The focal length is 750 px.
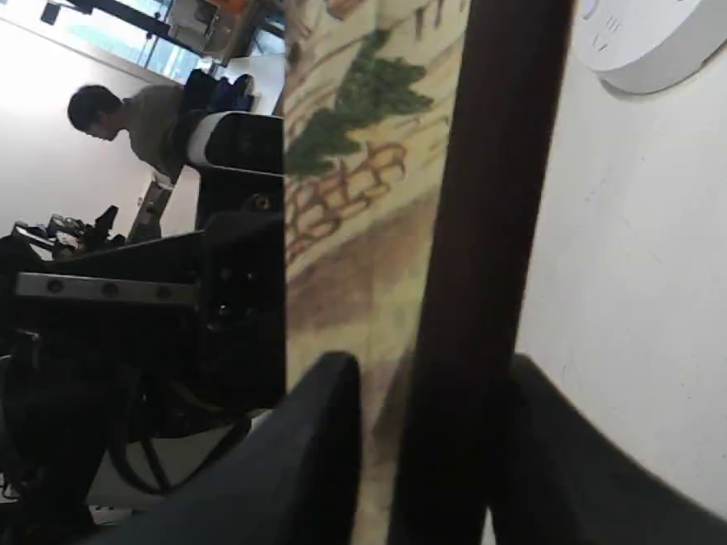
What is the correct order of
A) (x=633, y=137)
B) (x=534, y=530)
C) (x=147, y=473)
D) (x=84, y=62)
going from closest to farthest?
(x=534, y=530), (x=147, y=473), (x=633, y=137), (x=84, y=62)

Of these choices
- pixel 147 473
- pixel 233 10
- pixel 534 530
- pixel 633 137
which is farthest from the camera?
pixel 233 10

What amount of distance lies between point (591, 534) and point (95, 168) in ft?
13.259

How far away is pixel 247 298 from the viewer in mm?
276

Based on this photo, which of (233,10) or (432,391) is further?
(233,10)

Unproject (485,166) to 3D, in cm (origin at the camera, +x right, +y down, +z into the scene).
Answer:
(1.5, -1.3, 9.1)

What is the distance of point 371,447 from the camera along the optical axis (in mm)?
116

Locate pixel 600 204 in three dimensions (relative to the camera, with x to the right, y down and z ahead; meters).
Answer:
(0.142, -0.041, 0.434)

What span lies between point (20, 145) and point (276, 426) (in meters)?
4.038

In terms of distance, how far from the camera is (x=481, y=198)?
0.300ft

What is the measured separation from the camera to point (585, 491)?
7.4cm

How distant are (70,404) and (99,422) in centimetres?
1.3

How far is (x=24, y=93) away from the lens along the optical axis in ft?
12.364

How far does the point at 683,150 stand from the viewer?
1.253 ft

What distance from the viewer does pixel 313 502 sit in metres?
0.081

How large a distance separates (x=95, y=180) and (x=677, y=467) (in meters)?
3.832

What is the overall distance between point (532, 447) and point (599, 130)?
1.344 ft

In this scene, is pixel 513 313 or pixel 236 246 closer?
pixel 513 313

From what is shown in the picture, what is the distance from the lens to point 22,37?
149.92 inches

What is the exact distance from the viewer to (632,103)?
43.6 cm

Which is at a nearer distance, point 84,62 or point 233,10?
point 233,10

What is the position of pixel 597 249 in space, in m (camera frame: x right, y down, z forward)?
(0.136, -0.013, 0.422)

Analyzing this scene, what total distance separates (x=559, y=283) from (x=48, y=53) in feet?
12.985
